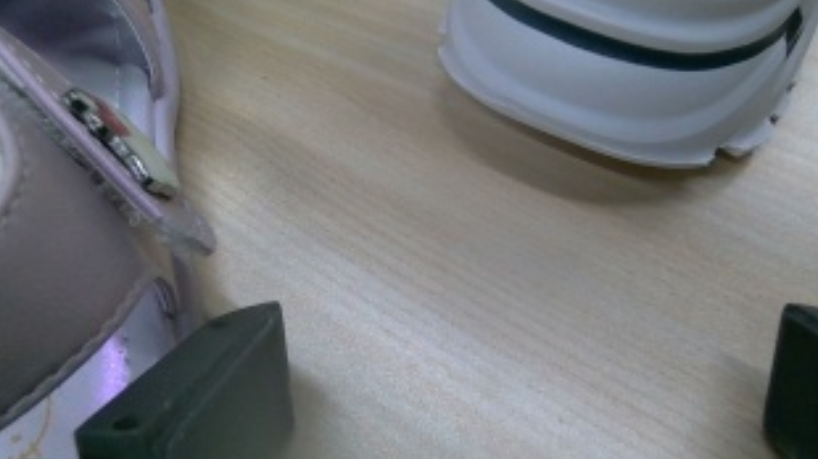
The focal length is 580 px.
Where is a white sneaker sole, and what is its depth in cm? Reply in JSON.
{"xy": [631, 72], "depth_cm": 10.3}
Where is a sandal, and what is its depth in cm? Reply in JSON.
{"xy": [9, 286], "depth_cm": 5.2}
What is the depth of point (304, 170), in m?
0.127
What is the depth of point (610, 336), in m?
0.108
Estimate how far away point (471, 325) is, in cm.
10.9
